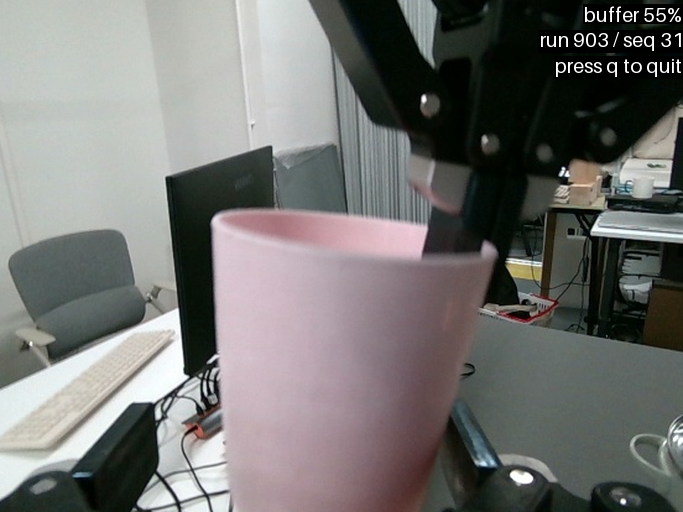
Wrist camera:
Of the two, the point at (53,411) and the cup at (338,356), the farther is the point at (53,411).
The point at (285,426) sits 11.5 centimetres from the camera.
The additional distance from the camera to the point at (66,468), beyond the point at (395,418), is 66.0 centimetres.
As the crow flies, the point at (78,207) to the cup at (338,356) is 246.6 centimetres.
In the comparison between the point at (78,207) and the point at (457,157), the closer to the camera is the point at (457,157).
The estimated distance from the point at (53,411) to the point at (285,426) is 99.2 centimetres.
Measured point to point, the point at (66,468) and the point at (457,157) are 88.6 centimetres apart.
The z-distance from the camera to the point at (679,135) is 215.0 centimetres.
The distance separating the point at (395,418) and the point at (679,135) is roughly 259.2 centimetres.
